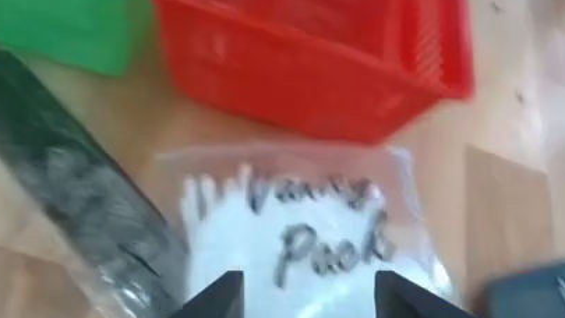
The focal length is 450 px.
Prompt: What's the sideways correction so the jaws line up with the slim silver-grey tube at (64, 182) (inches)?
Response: Left by 3.3 in

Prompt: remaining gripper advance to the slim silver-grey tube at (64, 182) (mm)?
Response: 54 mm

